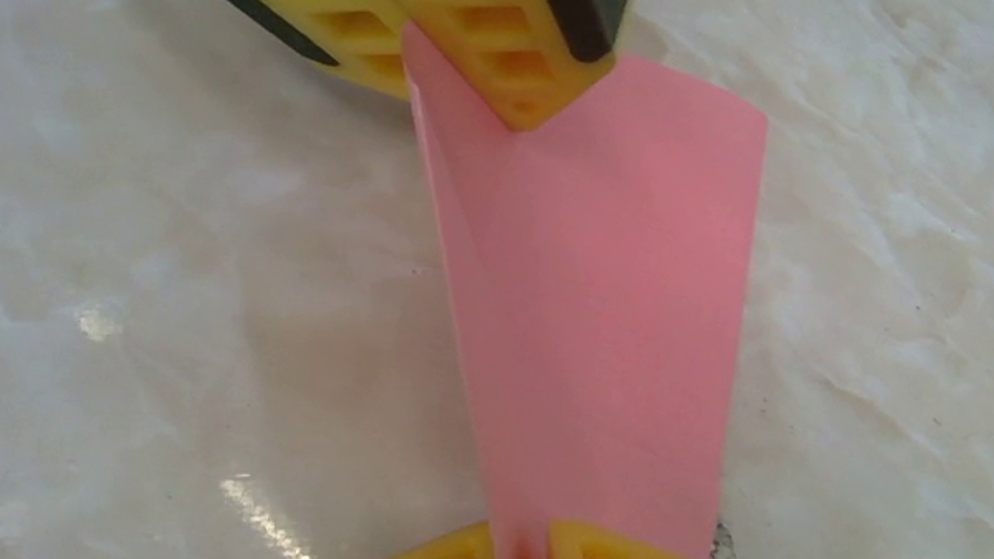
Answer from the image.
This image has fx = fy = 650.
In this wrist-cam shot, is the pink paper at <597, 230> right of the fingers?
Yes
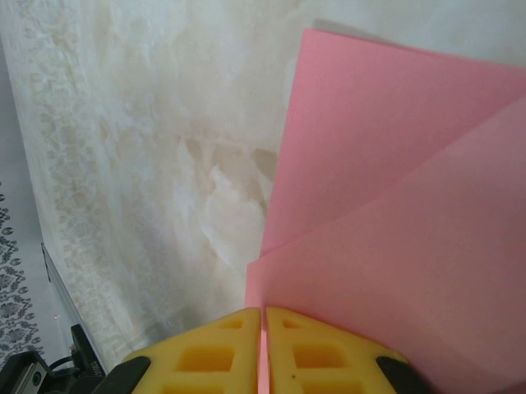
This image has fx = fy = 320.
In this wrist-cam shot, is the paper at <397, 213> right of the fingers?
Yes
